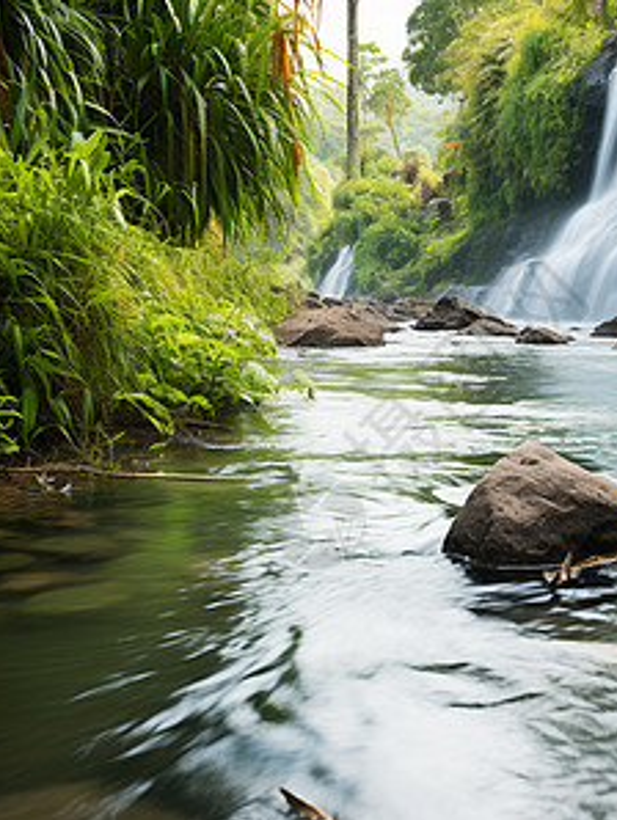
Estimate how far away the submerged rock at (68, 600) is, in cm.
164.8
